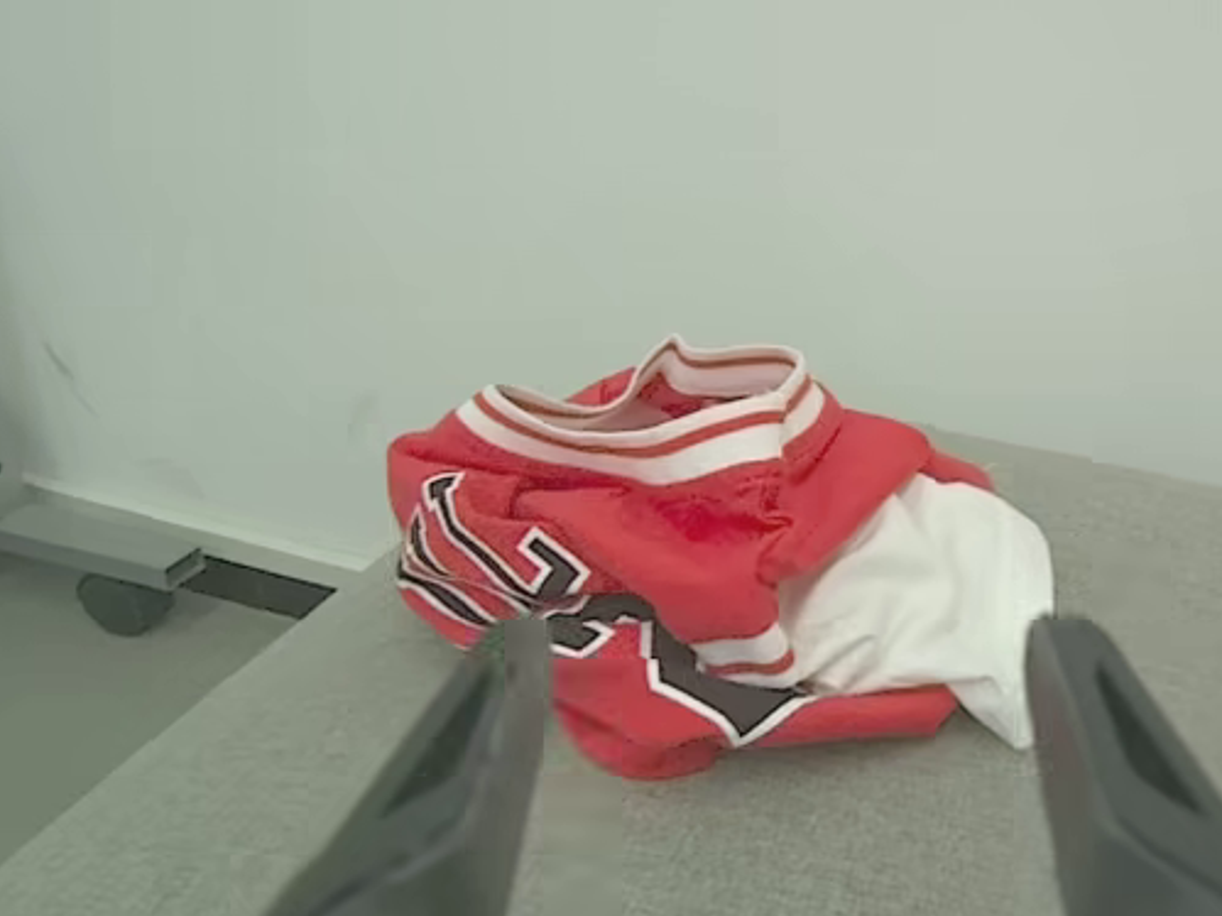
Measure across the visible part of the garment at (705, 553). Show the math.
Physical span: about 19.0 cm
Endpoints: (397, 580), (1034, 526)
Span in the image = sqrt((1034 - 397)^2 + (580 - 526)^2) = 639 px
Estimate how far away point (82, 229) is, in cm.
81.6
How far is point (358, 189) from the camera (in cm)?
74.5
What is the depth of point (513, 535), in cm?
32.2
